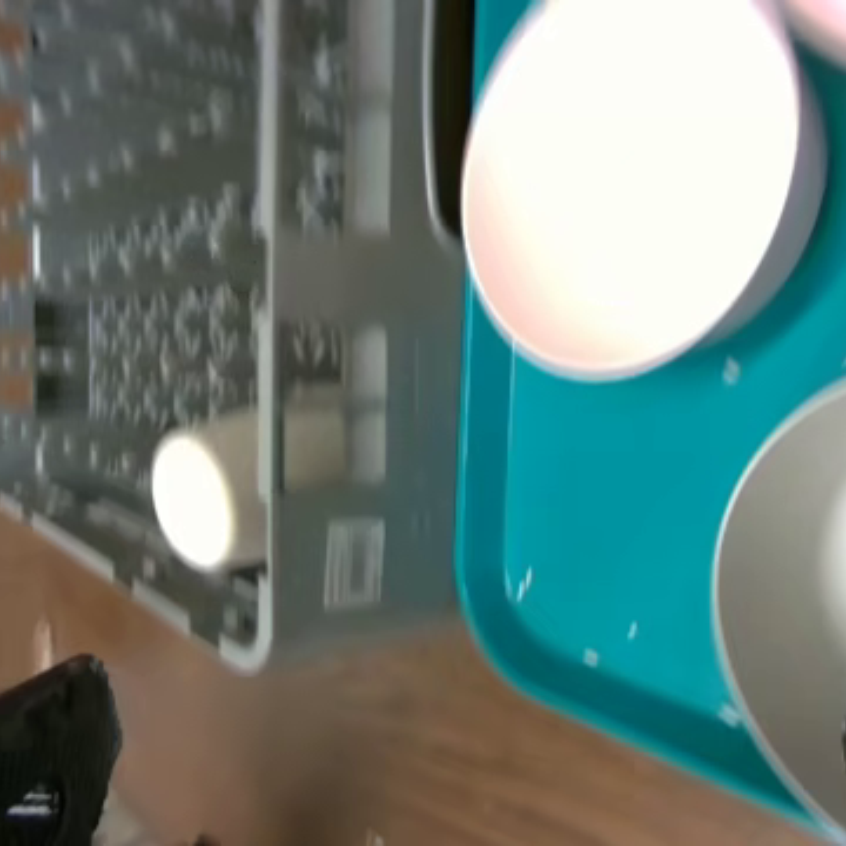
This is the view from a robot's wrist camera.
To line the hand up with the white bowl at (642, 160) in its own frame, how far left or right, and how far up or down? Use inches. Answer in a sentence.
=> The alignment correction needed for the white bowl at (642, 160) in the end effector's frame is 2.1 in to the right and 1.7 in up.
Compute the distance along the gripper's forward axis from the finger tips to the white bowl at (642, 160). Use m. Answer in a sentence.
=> Along where the gripper points, the separation between its tips and the white bowl at (642, 160) is 0.197 m.
